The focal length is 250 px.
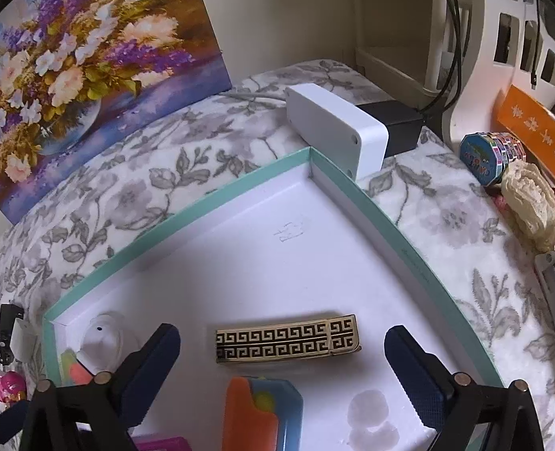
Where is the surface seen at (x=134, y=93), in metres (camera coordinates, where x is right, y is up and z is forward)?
(-0.214, 0.208, 0.289)

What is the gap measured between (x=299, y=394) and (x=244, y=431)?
35mm

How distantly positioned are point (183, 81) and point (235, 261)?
11.77 inches

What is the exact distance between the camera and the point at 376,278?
145 millimetres

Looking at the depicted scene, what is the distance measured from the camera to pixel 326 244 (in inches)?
6.47

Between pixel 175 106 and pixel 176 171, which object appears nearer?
pixel 176 171

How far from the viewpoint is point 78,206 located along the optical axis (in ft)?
0.852

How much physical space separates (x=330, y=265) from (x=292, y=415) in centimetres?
9.5

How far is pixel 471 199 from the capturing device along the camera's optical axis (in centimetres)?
16.8

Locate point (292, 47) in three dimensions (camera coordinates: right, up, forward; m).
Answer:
(0.025, 0.324, 0.360)

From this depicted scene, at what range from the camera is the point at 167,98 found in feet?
1.031

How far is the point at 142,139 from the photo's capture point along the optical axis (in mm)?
307

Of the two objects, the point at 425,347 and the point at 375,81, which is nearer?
the point at 425,347

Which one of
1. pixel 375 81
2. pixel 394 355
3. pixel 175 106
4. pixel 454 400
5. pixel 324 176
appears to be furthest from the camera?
pixel 375 81

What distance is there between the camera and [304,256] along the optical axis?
162 mm

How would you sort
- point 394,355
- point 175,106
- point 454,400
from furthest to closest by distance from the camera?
point 175,106, point 394,355, point 454,400

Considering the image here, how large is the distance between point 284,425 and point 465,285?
14.7cm

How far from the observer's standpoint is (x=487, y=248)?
0.465ft

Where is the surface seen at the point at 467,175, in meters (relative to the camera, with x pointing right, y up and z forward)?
(0.183, 0.055, 0.184)

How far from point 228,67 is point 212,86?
6.1cm

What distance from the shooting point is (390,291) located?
13.9cm

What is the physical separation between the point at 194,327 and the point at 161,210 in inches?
4.71

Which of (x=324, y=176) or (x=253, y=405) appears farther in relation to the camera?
(x=324, y=176)
